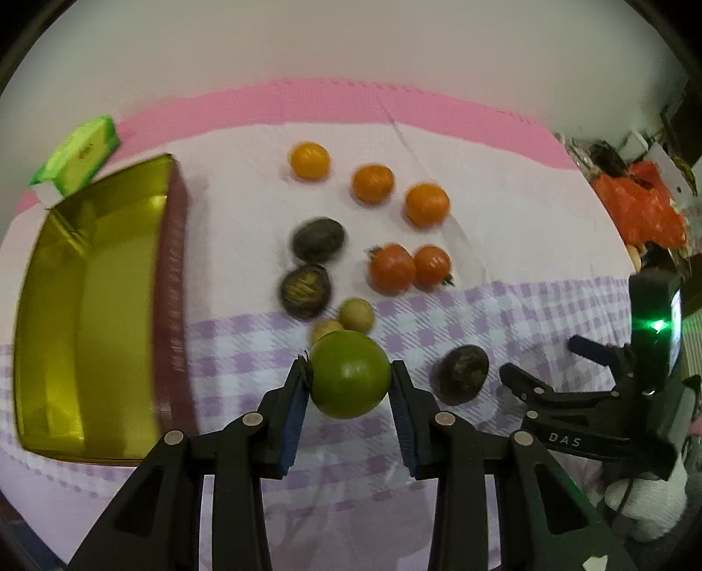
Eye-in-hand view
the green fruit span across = 0.03 meters
